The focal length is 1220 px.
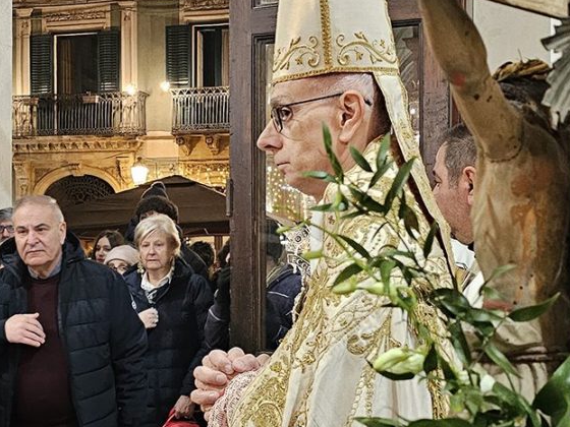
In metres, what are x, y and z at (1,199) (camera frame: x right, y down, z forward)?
(-1.75, -0.08, 7.50)

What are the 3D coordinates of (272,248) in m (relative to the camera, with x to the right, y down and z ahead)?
(-0.04, 0.12, 4.01)

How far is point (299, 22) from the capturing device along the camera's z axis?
2512 mm

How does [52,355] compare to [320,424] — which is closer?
[320,424]

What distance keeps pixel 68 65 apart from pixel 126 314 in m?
21.3

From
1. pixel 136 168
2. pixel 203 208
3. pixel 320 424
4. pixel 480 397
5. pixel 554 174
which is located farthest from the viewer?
pixel 136 168

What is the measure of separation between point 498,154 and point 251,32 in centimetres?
256

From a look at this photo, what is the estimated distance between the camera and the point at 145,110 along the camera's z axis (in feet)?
81.5

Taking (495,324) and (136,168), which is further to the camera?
(136,168)

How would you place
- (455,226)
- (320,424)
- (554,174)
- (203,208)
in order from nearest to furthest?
(554,174) → (320,424) → (455,226) → (203,208)

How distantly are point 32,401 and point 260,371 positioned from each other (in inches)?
105

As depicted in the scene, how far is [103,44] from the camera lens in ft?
81.8

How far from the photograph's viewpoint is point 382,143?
4.44 ft

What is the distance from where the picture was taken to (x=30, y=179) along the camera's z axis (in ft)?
84.0

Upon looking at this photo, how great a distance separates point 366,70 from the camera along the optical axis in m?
2.43

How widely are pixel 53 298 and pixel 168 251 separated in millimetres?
902

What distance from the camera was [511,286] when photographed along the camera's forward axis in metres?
1.51

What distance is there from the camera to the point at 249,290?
13.2 ft

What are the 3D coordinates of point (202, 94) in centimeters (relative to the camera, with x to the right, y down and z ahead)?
(-167, -241, 2448)

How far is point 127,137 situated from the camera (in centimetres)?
2474

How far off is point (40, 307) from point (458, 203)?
8.76 feet

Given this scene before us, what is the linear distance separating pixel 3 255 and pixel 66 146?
20279 millimetres

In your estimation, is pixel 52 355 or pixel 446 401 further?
pixel 52 355
